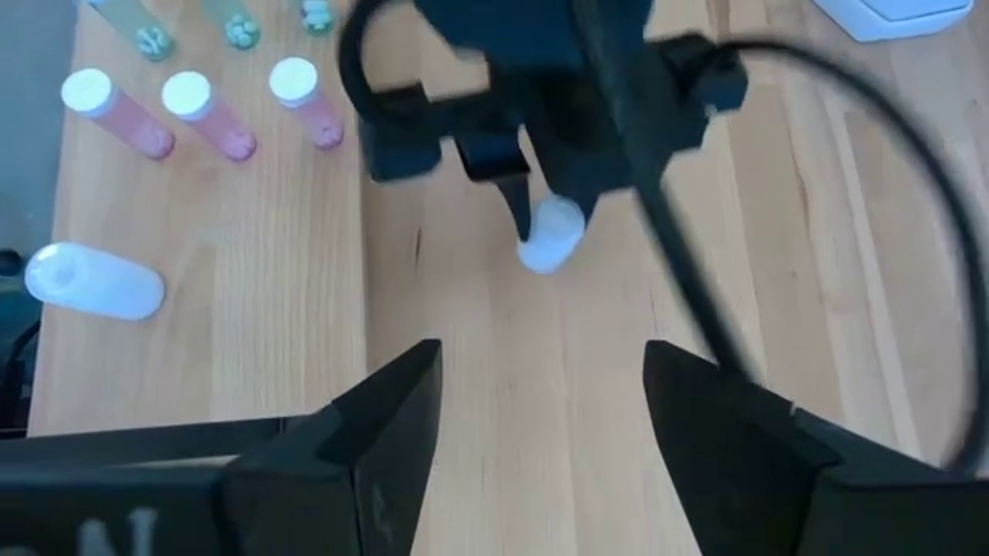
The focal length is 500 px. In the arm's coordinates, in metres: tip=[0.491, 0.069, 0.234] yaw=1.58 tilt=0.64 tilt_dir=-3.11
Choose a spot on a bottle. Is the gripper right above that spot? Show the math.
Bottle: at (81, 278)
Where the gripper would land: (513, 398)
Error right in the image ≈ -0.221 m
Error up in the image ≈ 0.053 m
Image right, in the arm's axes = (cos(yaw), sin(yaw)) = (cos(1.58), sin(1.58)) = (-0.009, 1.000)
Image up, in the arm's axes = (-sin(yaw), cos(yaw)) = (-1.000, -0.009)
Move = error right × image right + error up × image up = -0.221 × (-0.009, 1.000) + 0.053 × (-1.000, -0.009) = (-0.051, -0.221) m
Target = tip + move = (0.491, 0.069) + (-0.051, -0.221) = (0.440, -0.152) m
Length of the move = √((-0.051)² + (-0.221)²) = 0.227 m
Lined up (within 0.02 m)? 0.227 ≥ 0.02, so no
